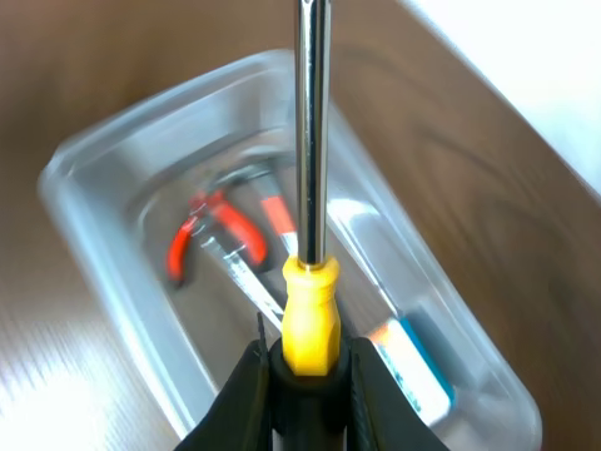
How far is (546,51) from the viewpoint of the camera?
0.35 meters

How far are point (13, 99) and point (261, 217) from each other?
0.25 m

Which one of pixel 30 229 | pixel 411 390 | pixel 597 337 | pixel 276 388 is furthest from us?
pixel 597 337

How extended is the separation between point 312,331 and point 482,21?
1.371ft

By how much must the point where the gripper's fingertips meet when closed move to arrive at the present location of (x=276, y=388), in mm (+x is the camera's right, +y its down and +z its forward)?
(-5, -6, -25)

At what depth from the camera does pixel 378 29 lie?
0.42 meters

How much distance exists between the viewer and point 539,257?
377 mm

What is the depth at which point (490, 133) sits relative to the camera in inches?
15.91

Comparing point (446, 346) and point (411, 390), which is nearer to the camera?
point (411, 390)

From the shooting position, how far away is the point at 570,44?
0.33m

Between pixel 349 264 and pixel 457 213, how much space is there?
11.6 cm

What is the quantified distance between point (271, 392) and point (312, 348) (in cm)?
1.0

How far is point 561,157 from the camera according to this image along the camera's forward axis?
40.1cm

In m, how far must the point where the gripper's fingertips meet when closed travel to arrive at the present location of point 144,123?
0.23

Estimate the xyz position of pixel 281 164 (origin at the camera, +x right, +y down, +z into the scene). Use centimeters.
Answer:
(-1.8, -5.5, 37.2)

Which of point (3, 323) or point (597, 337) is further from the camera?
point (597, 337)

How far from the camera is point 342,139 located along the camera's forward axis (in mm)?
386

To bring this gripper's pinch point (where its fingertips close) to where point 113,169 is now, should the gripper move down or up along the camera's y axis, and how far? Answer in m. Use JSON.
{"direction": "up", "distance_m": 0.074}

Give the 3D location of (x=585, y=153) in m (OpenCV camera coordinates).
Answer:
(0.268, -0.068, 0.375)

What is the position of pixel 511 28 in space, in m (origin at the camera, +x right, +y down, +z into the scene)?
(0.192, -0.180, 0.364)

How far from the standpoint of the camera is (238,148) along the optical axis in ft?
1.22

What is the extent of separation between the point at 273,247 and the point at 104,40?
258mm

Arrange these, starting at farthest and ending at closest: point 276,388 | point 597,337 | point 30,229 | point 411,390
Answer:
point 597,337
point 30,229
point 411,390
point 276,388

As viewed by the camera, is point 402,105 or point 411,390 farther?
point 402,105

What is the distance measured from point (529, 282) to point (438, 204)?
108 millimetres

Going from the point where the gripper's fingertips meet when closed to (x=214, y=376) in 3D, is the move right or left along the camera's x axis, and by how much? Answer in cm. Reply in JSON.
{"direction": "left", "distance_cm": 6.9}

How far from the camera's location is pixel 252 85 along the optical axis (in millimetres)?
295
